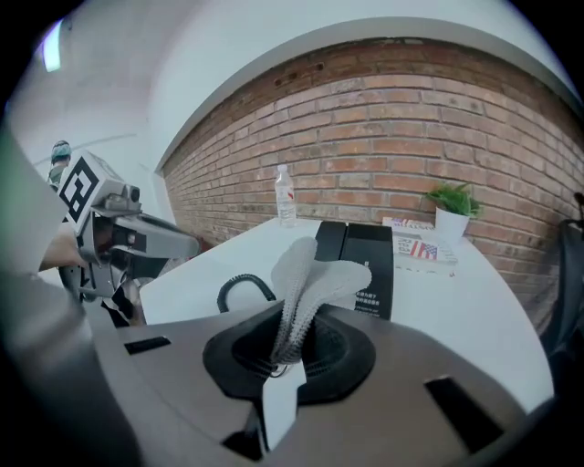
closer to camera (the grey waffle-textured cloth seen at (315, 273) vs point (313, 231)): grey waffle-textured cloth seen at (315, 273)
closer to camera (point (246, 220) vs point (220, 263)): point (220, 263)
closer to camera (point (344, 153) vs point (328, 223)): point (328, 223)
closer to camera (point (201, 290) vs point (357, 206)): point (201, 290)
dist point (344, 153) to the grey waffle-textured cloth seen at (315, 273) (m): 0.481
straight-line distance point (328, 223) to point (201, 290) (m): 0.285
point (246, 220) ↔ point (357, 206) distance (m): 0.636
